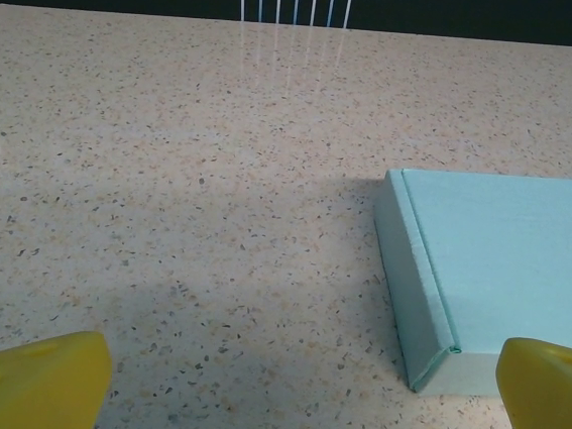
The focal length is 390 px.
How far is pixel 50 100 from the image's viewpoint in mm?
291

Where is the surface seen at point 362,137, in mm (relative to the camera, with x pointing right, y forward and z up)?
(57, 292, 57)

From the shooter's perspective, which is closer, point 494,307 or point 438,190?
point 494,307

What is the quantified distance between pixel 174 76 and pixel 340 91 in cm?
14.0

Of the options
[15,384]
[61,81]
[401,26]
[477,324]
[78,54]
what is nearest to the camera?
[15,384]

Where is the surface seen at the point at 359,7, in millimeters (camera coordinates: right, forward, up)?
(78, 412, 220)

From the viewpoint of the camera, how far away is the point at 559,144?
31.1cm

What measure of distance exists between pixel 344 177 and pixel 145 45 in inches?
9.11

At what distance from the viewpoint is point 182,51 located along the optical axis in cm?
35.7

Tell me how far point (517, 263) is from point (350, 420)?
0.099 meters

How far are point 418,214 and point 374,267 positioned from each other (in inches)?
1.69

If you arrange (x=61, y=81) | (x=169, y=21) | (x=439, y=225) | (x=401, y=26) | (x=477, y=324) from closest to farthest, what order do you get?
1. (x=477, y=324)
2. (x=439, y=225)
3. (x=61, y=81)
4. (x=169, y=21)
5. (x=401, y=26)

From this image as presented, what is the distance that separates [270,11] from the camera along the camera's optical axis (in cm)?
40.9

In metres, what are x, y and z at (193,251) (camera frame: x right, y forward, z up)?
(-0.049, 0.211, -0.020)

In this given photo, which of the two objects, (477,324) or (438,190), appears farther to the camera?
(438,190)

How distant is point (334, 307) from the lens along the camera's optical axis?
19.5 cm

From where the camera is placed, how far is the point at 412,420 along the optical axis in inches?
6.41

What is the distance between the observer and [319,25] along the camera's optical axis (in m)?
0.423

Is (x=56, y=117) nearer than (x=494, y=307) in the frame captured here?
No

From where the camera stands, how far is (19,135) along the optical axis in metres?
0.262

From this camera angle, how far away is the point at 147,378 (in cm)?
16.6

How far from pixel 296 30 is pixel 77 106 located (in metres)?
0.232

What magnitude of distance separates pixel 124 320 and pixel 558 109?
39.4 centimetres
